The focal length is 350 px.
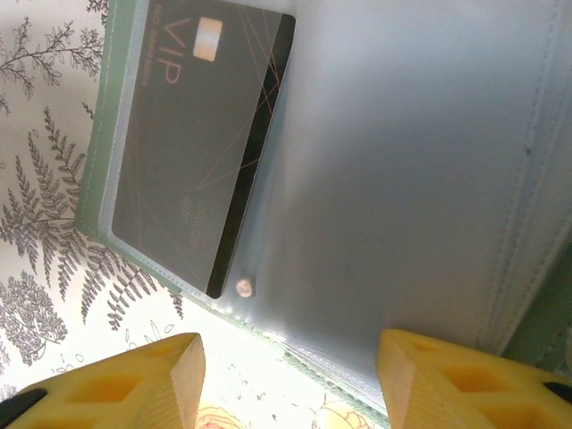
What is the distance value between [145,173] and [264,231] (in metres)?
0.050

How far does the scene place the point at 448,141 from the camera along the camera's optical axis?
0.080m

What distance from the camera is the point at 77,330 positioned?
6.75 inches

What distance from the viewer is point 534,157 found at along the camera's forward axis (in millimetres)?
72

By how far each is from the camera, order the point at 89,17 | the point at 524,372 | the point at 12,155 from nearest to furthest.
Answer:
1. the point at 524,372
2. the point at 89,17
3. the point at 12,155

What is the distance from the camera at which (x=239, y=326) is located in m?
0.121

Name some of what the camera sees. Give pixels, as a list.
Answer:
- clear sleeve page [402, 170]

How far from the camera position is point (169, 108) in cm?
11.2

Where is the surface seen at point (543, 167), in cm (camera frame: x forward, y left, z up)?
(7.2, -5.3, 1.0)

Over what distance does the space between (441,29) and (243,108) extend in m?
0.053

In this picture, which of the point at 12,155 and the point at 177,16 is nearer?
the point at 177,16

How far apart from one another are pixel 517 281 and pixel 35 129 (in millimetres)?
201

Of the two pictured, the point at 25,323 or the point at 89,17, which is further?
the point at 25,323

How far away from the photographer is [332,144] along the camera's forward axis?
0.094 m

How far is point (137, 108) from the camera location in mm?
121

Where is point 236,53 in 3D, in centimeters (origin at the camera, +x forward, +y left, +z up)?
(9.7, 1.5, 4.5)

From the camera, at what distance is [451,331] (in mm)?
85

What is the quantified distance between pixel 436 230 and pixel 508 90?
0.111 feet
